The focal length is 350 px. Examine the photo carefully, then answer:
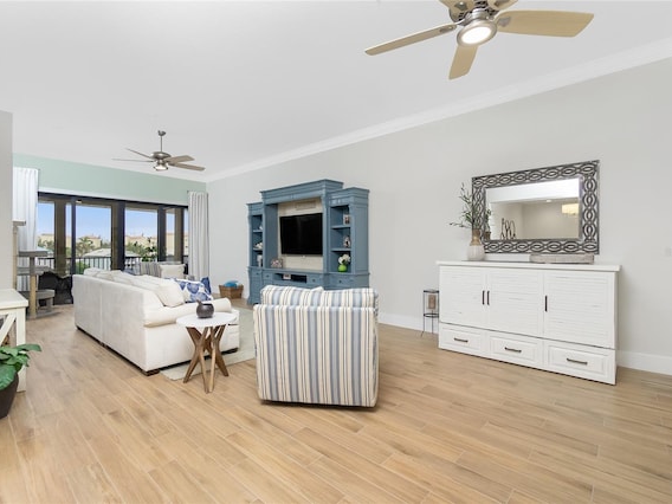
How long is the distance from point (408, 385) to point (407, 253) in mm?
2200

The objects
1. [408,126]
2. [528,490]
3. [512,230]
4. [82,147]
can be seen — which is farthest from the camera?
[82,147]

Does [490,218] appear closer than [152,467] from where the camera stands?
No

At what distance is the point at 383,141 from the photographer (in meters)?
5.00

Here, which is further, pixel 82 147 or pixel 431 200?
pixel 82 147

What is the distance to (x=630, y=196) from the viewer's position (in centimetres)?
322

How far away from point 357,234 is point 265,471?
3.64 m

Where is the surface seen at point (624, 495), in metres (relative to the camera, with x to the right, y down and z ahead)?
(1.34, 1.13, 1.64)

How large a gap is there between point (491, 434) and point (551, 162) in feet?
9.25

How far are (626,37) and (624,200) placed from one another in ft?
4.52

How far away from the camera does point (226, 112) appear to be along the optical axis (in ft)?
14.6

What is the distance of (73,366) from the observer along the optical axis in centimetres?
324

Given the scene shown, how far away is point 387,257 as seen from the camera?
197 inches

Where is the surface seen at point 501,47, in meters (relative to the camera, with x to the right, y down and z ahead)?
(1.45, -1.80, 3.07)

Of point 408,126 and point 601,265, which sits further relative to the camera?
point 408,126

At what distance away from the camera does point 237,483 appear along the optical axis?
168cm

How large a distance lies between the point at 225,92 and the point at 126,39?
1.14 m

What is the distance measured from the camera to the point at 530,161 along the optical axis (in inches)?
147

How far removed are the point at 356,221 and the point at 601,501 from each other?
392cm

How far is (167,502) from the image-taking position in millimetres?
1542

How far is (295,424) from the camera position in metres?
2.24

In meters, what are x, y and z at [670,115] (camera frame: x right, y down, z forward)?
(2.89, -1.18, 3.06)

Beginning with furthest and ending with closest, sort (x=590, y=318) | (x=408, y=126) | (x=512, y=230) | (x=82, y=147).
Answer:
(x=82, y=147) → (x=408, y=126) → (x=512, y=230) → (x=590, y=318)
